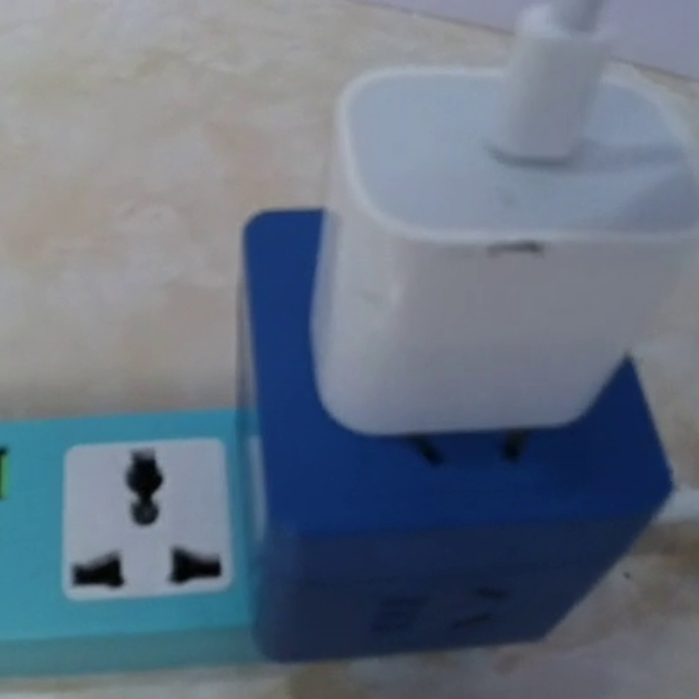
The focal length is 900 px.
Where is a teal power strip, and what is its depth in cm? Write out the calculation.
Location: (64, 547)
Endpoints: (6, 424), (20, 675)
Apparent size = sqrt((20 - 6)^2 + (675 - 424)^2) = 251 px
Physical size: about 5.4 cm
Depth = focal length * physical size / apparent size = 900 * 5.4 / 251 = 19.4 cm
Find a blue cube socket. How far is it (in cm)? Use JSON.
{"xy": [418, 544], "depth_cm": 12.5}
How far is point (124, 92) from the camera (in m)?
0.284
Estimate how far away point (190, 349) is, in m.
0.239
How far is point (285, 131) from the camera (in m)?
0.279
